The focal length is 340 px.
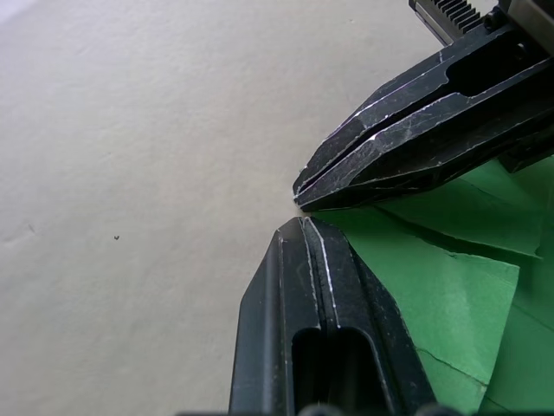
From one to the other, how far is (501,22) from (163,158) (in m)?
0.10

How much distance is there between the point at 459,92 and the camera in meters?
0.09

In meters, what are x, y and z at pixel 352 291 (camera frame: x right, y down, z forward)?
(0.014, 0.016, 0.064)

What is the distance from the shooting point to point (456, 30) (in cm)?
11.2

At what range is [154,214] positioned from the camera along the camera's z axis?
3.97 inches

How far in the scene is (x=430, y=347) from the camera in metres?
0.09

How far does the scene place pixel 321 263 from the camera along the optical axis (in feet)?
0.23

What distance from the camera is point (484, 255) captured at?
0.327 feet

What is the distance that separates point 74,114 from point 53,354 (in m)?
0.08

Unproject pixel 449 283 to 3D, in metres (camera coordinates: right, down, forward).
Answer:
(0.048, 0.022, 0.094)

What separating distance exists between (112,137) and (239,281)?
6.5 cm

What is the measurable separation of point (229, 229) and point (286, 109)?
2.04 inches

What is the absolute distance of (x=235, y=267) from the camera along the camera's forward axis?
0.10m

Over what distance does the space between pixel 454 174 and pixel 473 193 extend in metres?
0.03

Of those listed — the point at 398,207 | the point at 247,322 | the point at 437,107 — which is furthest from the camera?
the point at 398,207

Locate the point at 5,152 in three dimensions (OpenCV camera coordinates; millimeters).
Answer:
(-87, -17, 108)

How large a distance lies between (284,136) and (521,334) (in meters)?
0.09

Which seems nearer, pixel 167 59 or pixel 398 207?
pixel 398 207

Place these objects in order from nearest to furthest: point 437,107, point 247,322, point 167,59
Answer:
1. point 247,322
2. point 437,107
3. point 167,59

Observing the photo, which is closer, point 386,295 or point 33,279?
point 386,295

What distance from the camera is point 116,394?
7.8cm

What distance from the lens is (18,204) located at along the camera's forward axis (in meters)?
0.10

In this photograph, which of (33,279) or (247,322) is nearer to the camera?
(247,322)
